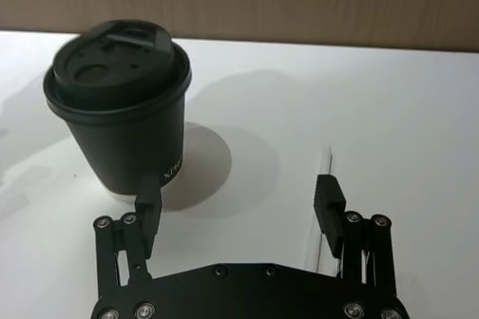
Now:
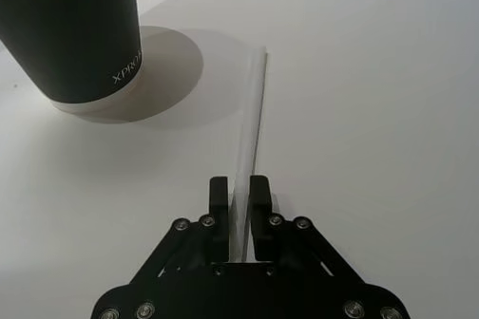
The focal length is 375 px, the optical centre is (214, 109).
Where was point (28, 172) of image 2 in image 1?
[91, 254]
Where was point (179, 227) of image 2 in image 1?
on the gripper
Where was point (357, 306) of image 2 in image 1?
on the gripper
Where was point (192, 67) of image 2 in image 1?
[222, 161]
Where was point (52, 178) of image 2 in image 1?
hidden
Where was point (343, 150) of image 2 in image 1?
hidden
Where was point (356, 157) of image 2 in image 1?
hidden
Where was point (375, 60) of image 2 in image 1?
[374, 156]
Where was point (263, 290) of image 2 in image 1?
on the gripper
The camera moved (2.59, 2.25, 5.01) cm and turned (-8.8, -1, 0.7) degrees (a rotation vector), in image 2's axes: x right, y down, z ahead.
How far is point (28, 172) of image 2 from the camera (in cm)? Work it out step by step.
Match in image 1: (91, 254)
Lens distortion: small
Without the rotation = (91, 254) rotated by (8.8, 1, -0.7) degrees = (105, 192)
Shift in x = 105 - 28 = 77 px
Pixels from centre = 105 - 214 = -109 px
Depth = (focal length · move right - pixels from centre · move ahead) / shift = (375 · 2.59 - (-109) · 5.01) / 77 = (971.25 - (-546.09)) / 77 = 1517.34 / 77 = 19.7 cm
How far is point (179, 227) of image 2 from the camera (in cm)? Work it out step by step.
Match in image 1: it moves with the camera, so can't triangulate
Estimated depth ≈ 14.6 cm
